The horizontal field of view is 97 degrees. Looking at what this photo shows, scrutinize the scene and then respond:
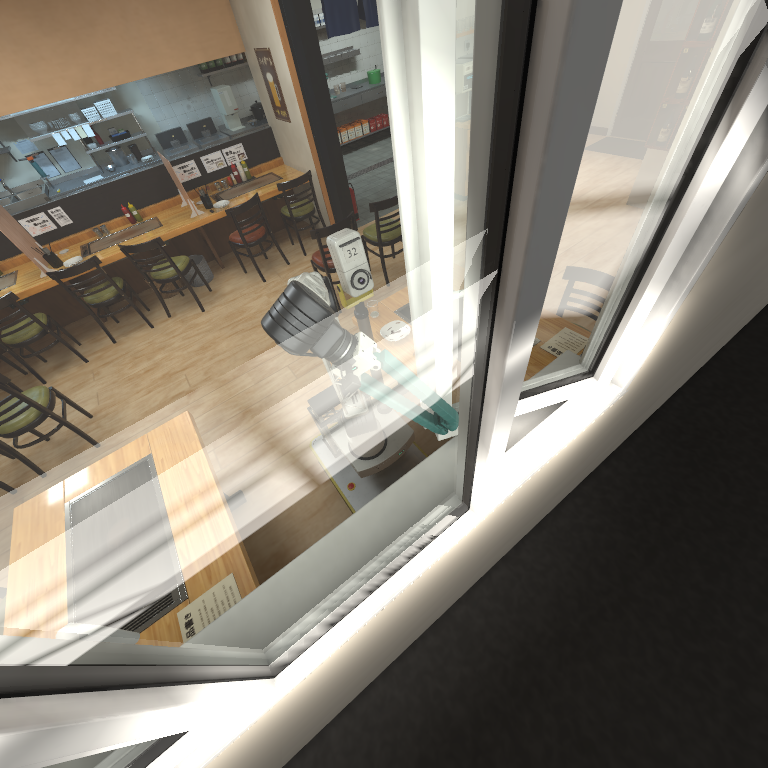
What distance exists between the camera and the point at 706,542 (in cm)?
170.4

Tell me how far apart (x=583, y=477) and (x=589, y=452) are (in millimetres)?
632

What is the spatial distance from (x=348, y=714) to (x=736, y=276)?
7.259ft

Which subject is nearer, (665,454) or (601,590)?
(601,590)

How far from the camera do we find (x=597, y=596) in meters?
1.630

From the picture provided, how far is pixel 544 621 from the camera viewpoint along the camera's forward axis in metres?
1.599

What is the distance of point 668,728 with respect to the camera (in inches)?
52.46

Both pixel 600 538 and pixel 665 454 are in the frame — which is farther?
pixel 665 454

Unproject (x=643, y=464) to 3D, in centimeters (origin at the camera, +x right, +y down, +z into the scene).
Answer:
(153.6, 47.7, 199.4)

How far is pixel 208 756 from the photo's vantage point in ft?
2.054

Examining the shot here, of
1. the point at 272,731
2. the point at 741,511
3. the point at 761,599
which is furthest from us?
the point at 741,511

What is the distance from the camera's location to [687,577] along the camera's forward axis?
1626 mm

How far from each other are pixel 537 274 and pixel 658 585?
205.7 cm

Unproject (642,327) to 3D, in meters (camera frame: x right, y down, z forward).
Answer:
(0.640, -0.140, 0.834)

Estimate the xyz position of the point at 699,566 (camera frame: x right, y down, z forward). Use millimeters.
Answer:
(1542, 892, 1646)

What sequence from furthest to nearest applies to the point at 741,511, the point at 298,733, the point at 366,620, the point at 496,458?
the point at 741,511 → the point at 298,733 → the point at 366,620 → the point at 496,458

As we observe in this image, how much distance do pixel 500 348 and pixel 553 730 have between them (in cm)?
184.2

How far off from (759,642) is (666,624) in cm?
34.2

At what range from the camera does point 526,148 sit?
9.57 inches

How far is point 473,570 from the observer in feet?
4.519

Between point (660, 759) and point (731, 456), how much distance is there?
1544 millimetres

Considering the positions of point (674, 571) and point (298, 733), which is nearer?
point (298, 733)

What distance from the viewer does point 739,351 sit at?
7.858ft
